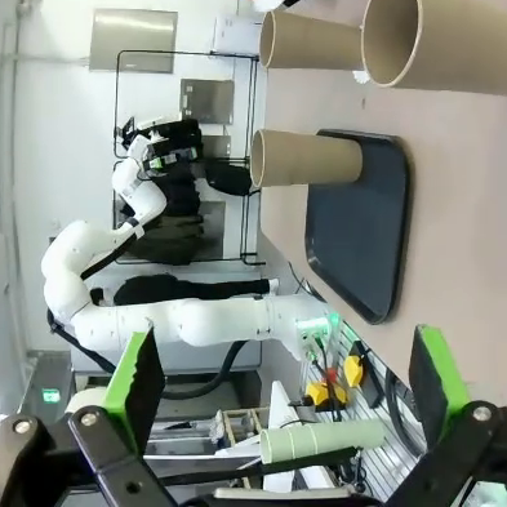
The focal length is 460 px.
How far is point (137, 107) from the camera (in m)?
4.155
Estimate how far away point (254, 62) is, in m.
4.259
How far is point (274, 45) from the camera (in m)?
0.609
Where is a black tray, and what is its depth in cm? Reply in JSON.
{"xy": [357, 219], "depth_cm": 71.6}
